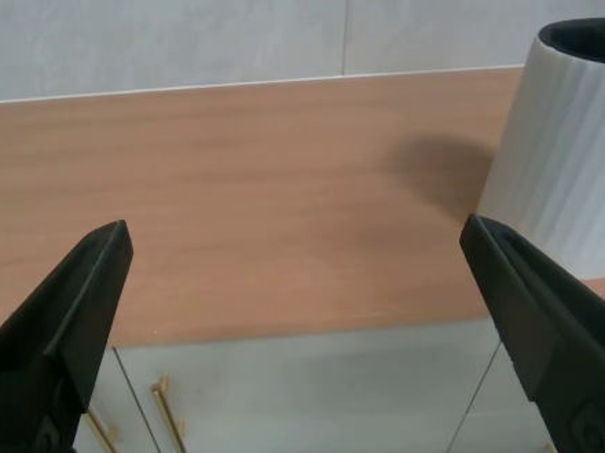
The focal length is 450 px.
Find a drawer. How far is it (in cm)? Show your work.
Pixel: (326, 407)
Edge pixels: (149, 423), (471, 397)
Span in the image = sqrt((471 - 149)**2 + (423 - 397)**2) = 323 px
Actual span ~ 38.4 cm
Depth = focal length * actual span / span in the image = 450 * 38.4 / 323 = 53.5 cm
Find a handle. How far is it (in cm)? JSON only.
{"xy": [161, 386], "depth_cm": 44.1}
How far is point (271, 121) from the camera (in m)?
0.72
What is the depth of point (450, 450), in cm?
65.9
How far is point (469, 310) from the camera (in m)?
0.40
